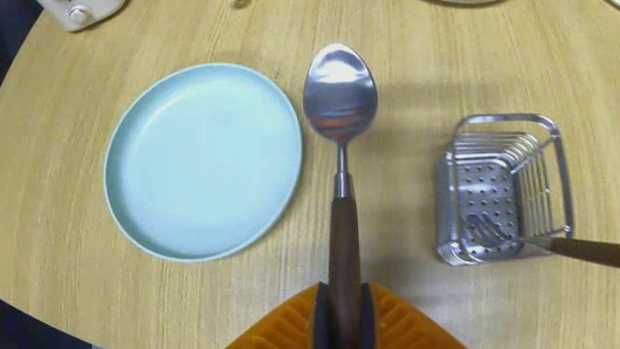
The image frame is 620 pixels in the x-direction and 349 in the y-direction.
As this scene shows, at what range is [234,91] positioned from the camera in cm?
37.7

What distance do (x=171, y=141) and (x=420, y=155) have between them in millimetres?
246

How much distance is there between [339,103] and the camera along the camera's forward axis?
0.620 feet

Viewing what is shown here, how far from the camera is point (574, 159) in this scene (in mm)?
300

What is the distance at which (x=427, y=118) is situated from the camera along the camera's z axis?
1.113ft

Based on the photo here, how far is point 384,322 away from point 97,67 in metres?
0.517

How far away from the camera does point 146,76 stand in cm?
42.8

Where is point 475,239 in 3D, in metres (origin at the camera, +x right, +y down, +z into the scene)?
(0.133, 0.064, 0.289)

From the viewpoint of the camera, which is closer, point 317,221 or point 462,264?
point 462,264

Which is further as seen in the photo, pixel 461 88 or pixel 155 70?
pixel 155 70

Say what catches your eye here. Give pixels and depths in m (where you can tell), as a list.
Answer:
- wire cutlery holder (503, 187)
- empty blue plate (204, 159): 0.365 m
- spoon (341, 100): 0.189 m
- worktop (617, 82): 0.309 m
- fork (605, 253)

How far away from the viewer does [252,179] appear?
349 mm

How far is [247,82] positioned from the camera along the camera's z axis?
36.8cm

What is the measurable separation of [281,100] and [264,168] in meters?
0.073

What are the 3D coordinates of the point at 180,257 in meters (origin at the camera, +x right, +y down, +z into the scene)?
(-0.116, 0.086, 0.324)

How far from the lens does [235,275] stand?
1.085 ft

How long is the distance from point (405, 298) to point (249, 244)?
0.138 meters

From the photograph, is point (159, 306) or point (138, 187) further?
point (138, 187)
